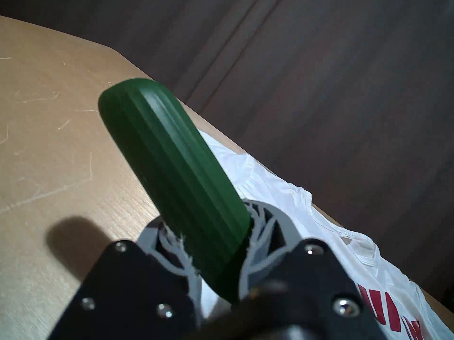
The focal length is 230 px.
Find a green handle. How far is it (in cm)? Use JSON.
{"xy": [152, 130], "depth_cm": 8.1}
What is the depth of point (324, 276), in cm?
6.4
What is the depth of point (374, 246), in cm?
38.8
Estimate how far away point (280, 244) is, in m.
0.08
